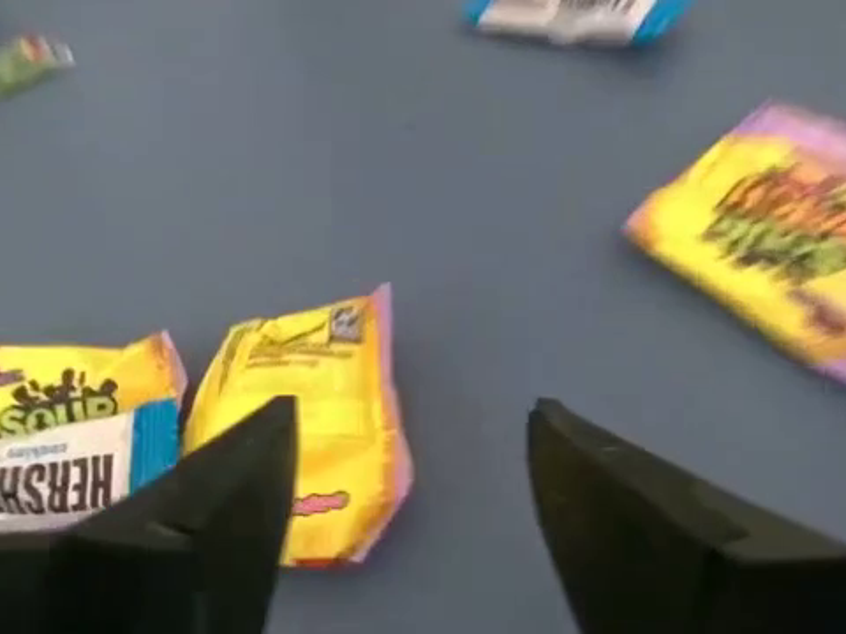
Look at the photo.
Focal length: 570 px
**To center the gripper on the sour-candy packet at [51, 388], go left or right?**
That's left.

**To center the gripper on the blue-and-white bar at [6, 485], go left or right?**
That's left.

